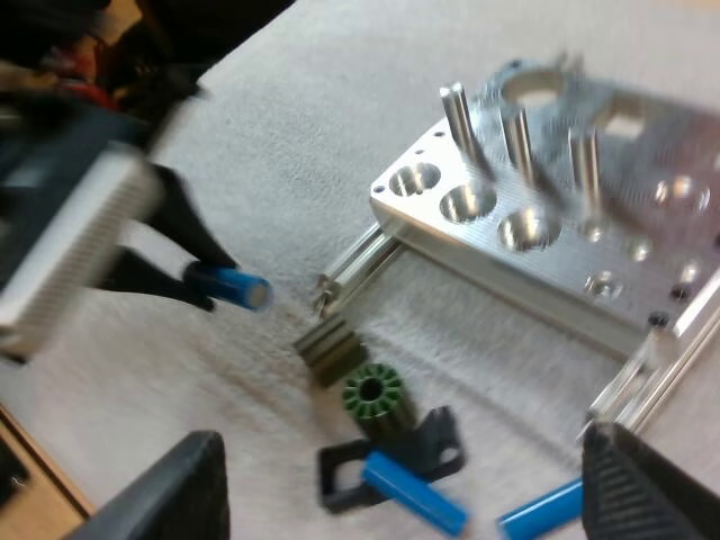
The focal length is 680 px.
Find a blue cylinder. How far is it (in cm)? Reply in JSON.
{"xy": [384, 473], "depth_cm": 40.4}
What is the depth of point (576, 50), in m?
0.669
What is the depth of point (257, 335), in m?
0.533
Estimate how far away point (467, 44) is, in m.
0.721
